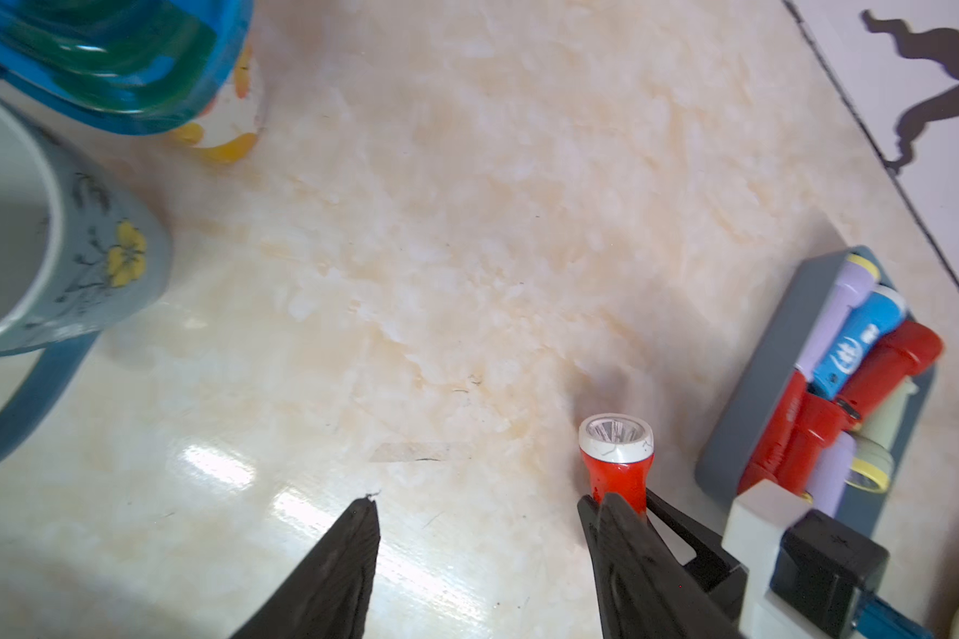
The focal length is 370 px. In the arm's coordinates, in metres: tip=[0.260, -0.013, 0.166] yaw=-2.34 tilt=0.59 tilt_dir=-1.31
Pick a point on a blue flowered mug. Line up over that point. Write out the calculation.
Blue flowered mug: pixel (62, 246)
Spot straight below the gripper: (403, 404)
Offset right in the image ~ -0.111 m
Offset up in the image ~ 0.070 m
Image right, in the arm's axes = (cos(yaw), sin(yaw)) = (cos(-2.34), sin(-2.34)) = (-0.696, -0.718)
Image up, in the arm's axes = (-sin(yaw), cos(yaw)) = (0.718, -0.696)
Move = offset right * image right + offset up * image up = -0.111 * (-0.696, -0.718) + 0.070 * (0.718, -0.696) = (0.128, 0.031) m
Target = tip + move = (0.260, -0.013) + (0.128, 0.031) = (0.388, 0.018) m
Distance to move = sqrt(0.128**2 + 0.031**2) = 0.132 m
Lined up already (within 0.02 m)? 0.132 >= 0.02, so no
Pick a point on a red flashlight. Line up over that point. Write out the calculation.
Red flashlight: pixel (614, 436)
Spot straight below the gripper: (403, 404)
Offset right in the image ~ 0.131 m
Offset up in the image ~ -0.020 m
Image right, in the arm's axes = (cos(yaw), sin(yaw)) = (cos(-2.34), sin(-2.34)) = (-0.696, -0.718)
Image up, in the arm's axes = (-sin(yaw), cos(yaw)) = (0.718, -0.696)
Move = offset right * image right + offset up * image up = 0.131 * (-0.696, -0.718) + (-0.020) * (0.718, -0.696) = (-0.106, -0.080) m
Target = tip + move = (0.260, -0.013) + (-0.106, -0.080) = (0.154, -0.093) m
Distance to move = sqrt((-0.106)**2 + (-0.080)**2) = 0.133 m
Lined up already (within 0.02 m)? 0.133 >= 0.02, so no
